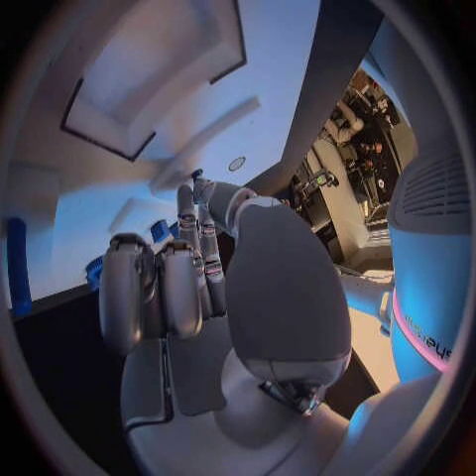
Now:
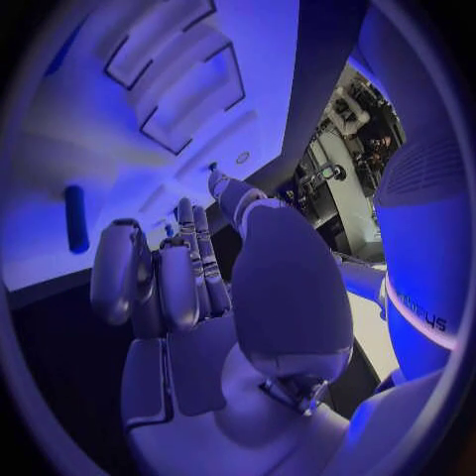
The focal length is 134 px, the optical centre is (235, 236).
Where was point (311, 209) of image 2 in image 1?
[305, 216]
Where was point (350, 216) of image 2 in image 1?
[343, 222]
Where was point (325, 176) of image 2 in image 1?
[319, 183]
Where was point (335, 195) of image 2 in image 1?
[328, 202]
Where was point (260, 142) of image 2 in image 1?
[259, 145]
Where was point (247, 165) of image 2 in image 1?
[241, 173]
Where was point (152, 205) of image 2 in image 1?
[122, 224]
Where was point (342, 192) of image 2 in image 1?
[335, 199]
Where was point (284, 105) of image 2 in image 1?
[292, 99]
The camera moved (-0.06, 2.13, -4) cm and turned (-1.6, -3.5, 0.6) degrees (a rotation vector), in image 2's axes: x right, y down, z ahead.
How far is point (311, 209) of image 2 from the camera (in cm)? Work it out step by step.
In image 1: (305, 216)
Lens distortion: too large to triangulate
Depth by eye ≈ 125.3 cm
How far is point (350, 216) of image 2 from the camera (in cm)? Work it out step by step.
In image 1: (343, 222)
Lens distortion: too large to triangulate
Depth by eye ≈ 218.5 cm
